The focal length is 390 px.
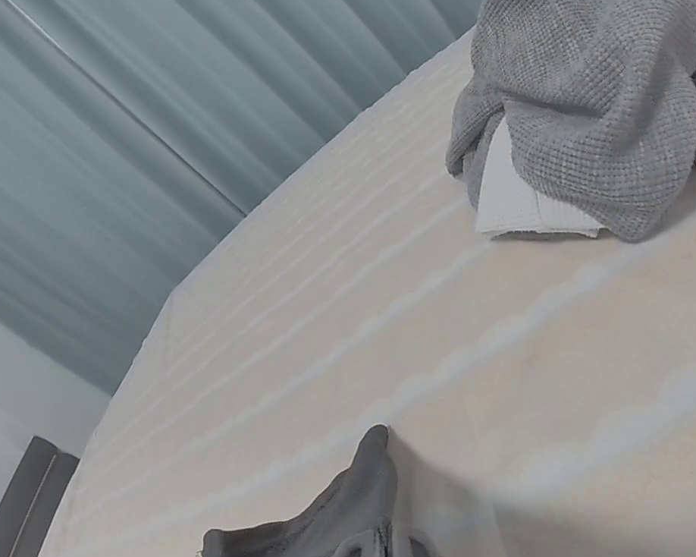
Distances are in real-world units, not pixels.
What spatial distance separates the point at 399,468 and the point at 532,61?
8.78 inches

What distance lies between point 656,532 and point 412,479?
10.5 centimetres

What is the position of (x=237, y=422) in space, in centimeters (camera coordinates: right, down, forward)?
(-10.0, 12.5, 32.8)

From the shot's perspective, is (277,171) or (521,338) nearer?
(521,338)

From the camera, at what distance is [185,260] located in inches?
63.56

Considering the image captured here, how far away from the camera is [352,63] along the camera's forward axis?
1.204 meters

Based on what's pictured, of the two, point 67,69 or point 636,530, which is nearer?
point 636,530

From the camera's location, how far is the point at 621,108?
13.5 centimetres

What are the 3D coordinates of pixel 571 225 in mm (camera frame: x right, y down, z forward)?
(112, -29, 181)

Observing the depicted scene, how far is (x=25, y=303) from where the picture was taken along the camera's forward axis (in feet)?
5.705

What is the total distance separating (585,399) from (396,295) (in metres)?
0.163

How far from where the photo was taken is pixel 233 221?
151.3 cm

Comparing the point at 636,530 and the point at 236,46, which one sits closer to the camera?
the point at 636,530

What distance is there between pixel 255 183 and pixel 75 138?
0.756 meters

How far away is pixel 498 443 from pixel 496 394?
0.024 meters

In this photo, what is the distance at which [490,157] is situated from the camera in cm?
23.5

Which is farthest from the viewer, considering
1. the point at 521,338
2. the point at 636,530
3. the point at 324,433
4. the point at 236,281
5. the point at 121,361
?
the point at 121,361

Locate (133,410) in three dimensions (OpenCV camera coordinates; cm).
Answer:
(-41.8, 24.3, 67.7)

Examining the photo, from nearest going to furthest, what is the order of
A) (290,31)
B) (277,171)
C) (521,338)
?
(521,338)
(290,31)
(277,171)

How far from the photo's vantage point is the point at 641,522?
0.289 ft

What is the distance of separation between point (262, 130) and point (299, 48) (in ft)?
0.979

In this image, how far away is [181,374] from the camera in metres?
0.568

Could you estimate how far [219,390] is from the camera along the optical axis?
41.1 centimetres
